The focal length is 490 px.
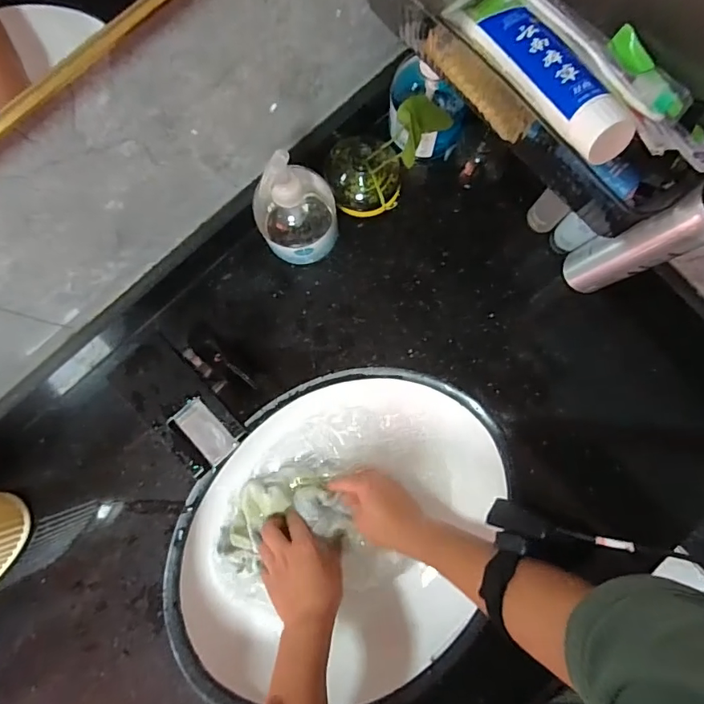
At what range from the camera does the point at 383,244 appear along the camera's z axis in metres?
0.567

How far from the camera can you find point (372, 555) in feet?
2.101

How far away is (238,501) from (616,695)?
1.469ft

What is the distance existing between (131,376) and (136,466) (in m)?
0.157

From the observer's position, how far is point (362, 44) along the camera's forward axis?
0.470 metres

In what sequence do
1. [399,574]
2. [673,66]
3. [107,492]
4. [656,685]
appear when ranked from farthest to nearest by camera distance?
1. [399,574]
2. [107,492]
3. [673,66]
4. [656,685]

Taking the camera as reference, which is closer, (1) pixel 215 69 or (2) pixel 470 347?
(1) pixel 215 69

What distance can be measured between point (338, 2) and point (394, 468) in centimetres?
50.7

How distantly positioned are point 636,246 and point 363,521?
16.01 inches

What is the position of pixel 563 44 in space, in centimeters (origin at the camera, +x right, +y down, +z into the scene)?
(14.1, -20.5, 32.0)

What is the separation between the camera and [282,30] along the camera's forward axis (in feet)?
1.268

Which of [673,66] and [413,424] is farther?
[413,424]

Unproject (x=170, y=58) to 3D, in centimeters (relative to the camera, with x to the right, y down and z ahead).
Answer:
(-12.1, -19.8, 33.6)

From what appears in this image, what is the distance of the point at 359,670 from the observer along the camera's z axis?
1.911 feet

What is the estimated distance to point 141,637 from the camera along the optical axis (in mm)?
526

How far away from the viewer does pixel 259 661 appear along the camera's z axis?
0.575 m

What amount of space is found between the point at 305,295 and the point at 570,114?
0.334 m

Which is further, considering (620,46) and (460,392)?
(460,392)

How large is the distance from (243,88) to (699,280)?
472 millimetres

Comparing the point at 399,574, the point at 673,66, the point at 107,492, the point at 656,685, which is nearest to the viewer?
the point at 656,685

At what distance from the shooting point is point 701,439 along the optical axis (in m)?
0.577

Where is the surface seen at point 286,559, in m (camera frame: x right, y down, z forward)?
(-0.075, 0.239, 0.572)

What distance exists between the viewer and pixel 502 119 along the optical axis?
14.46 inches
